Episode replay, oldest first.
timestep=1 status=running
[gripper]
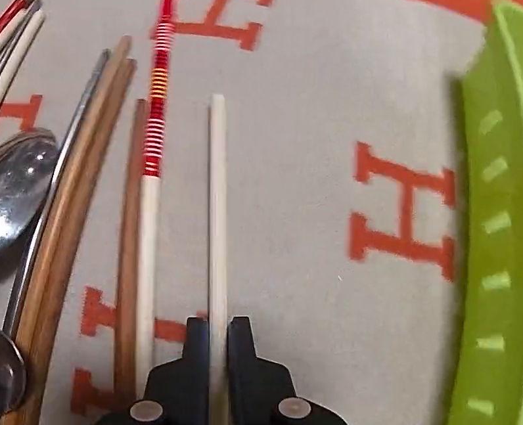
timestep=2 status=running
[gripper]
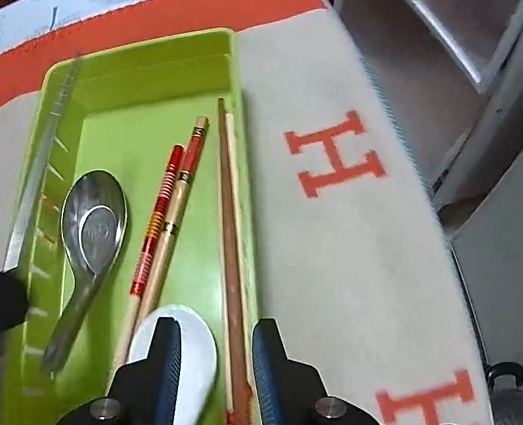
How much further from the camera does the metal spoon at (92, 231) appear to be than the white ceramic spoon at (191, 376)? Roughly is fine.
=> By about 4 cm.
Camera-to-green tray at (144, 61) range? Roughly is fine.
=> Somewhere near 23 cm.
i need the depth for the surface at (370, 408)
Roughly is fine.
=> Its depth is about 17 cm.
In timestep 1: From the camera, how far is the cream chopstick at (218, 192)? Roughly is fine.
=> 13 cm.
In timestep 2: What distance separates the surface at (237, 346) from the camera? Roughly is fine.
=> I'd estimate 18 cm.
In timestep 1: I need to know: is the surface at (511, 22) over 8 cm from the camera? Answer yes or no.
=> Yes.
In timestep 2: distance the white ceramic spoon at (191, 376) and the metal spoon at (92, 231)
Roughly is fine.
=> Somewhere around 10 cm.
